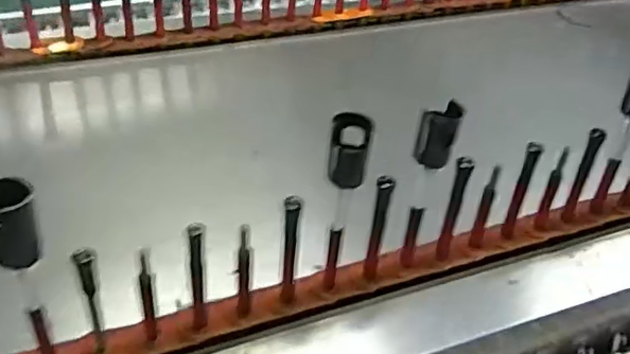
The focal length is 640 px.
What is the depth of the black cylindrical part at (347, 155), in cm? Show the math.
Opposite edges: (353, 112), (344, 189)
True span ≈ 7.8 cm
Span in the image = sqrt((353 - 344)^2 + (189 - 112)^2) = 78 px
Distance = focal length * true span / span in the image = 640 * 7.8 / 78 = 64.0 cm
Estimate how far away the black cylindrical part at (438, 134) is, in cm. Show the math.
Opposite edges: (451, 99), (429, 169)
True span ≈ 7.7 cm
Span in the image = sqrt((451 - 429)^2 + (169 - 99)^2) = 73 px
Distance = focal length * true span / span in the image = 640 * 7.7 / 73 = 67.5 cm
